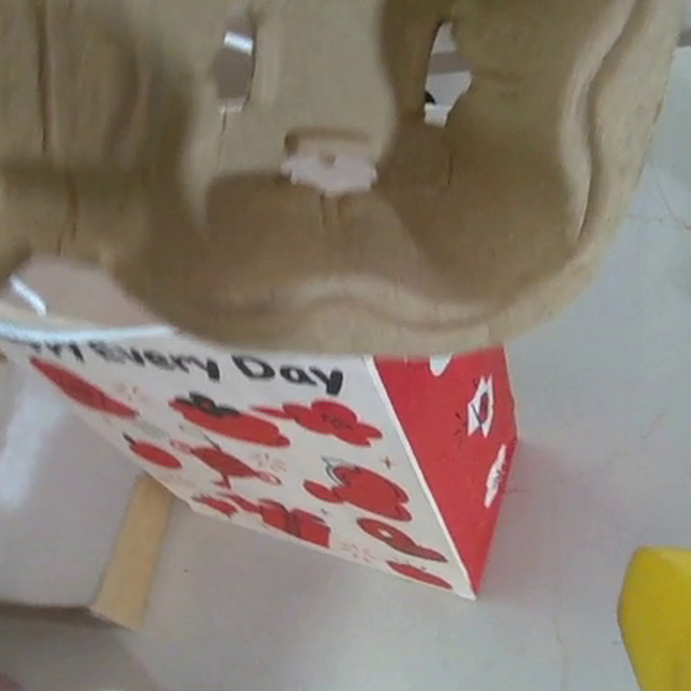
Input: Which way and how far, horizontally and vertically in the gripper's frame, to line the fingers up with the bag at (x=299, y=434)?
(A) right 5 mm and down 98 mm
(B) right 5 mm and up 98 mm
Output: (A)
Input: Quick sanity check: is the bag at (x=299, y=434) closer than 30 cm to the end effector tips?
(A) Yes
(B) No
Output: (A)
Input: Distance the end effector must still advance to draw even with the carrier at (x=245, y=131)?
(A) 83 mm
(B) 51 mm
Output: (A)
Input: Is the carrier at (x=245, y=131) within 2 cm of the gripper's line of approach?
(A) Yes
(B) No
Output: (B)
